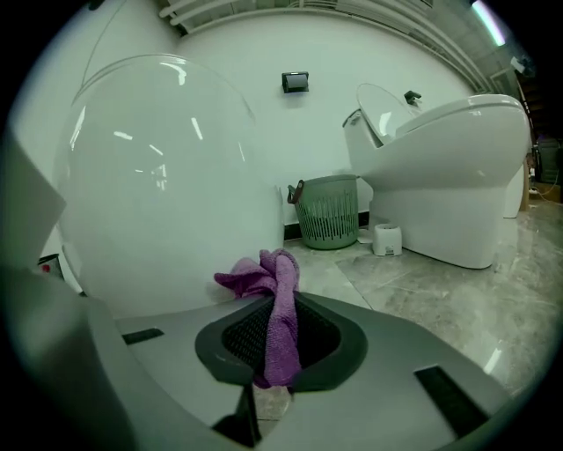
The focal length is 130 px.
Input: Find the purple cloth and give the pixel.
Output: [280, 308]
Input: Depth to the surface at [330, 293], please.
Output: 304 mm
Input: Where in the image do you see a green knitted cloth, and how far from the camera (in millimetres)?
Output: green knitted cloth not found
